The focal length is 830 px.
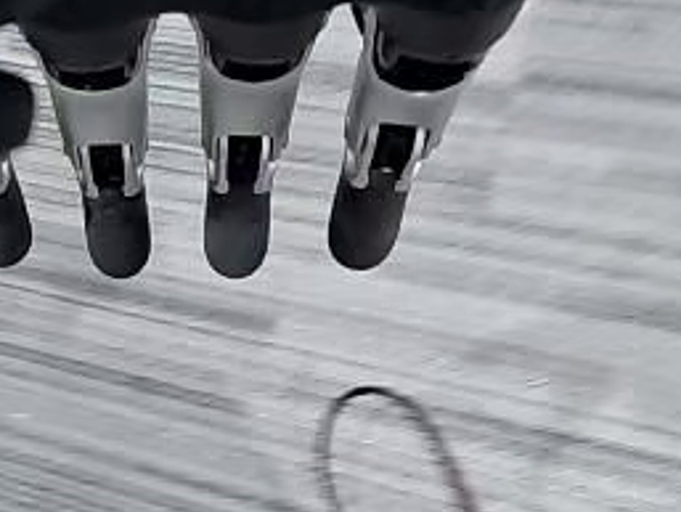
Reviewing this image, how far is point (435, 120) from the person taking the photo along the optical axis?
155mm

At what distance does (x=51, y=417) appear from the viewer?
65.2 cm

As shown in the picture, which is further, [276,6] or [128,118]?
[128,118]

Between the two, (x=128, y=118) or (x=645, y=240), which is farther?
(x=645, y=240)

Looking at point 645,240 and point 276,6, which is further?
point 645,240

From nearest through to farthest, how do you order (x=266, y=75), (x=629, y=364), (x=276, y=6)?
1. (x=276, y=6)
2. (x=266, y=75)
3. (x=629, y=364)

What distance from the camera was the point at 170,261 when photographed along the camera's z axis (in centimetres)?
69.2

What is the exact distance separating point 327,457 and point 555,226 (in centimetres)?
23.6

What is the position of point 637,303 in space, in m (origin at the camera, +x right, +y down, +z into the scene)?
(0.204, 0.039, 0.649)

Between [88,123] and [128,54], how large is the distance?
0.02 meters

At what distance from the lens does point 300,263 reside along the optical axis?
680 mm

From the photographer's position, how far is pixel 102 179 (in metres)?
0.16

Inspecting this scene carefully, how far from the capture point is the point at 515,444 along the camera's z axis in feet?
2.03

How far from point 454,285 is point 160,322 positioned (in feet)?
0.76

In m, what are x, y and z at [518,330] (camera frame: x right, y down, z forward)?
(0.127, 0.057, 0.648)

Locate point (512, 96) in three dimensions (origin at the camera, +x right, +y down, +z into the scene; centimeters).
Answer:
(12.4, -11.4, 70.9)

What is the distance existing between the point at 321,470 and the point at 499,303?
179 mm

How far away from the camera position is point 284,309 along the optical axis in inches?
26.33

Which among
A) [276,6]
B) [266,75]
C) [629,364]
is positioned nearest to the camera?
[276,6]

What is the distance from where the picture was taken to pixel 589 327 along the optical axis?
25.40 inches

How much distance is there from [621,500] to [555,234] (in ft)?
0.65

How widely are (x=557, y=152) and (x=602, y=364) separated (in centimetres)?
16.3

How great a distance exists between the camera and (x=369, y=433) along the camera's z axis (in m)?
0.63
